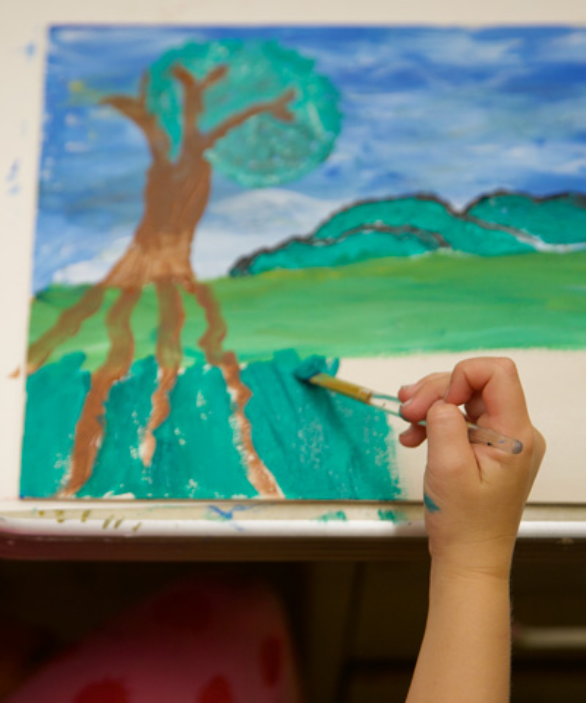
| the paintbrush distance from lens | 56.1 cm |
